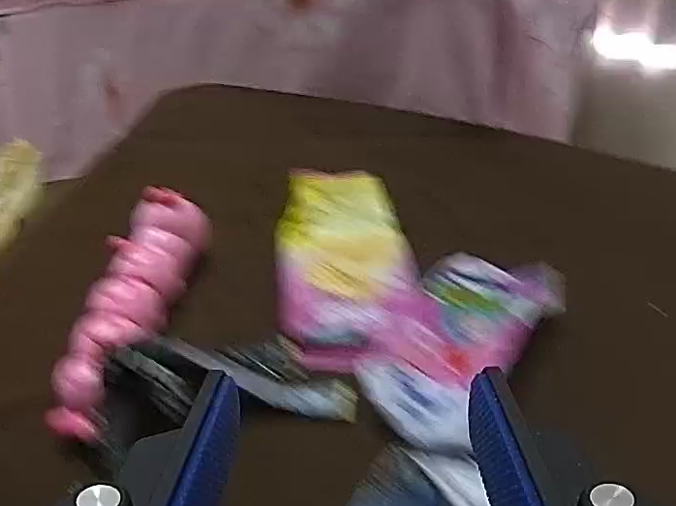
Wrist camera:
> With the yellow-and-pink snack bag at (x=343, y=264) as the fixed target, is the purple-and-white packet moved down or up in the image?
up
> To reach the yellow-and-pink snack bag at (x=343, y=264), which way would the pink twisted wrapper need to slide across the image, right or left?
right
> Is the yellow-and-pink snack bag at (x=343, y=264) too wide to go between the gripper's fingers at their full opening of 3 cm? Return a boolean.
true
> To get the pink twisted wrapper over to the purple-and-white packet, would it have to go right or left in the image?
right
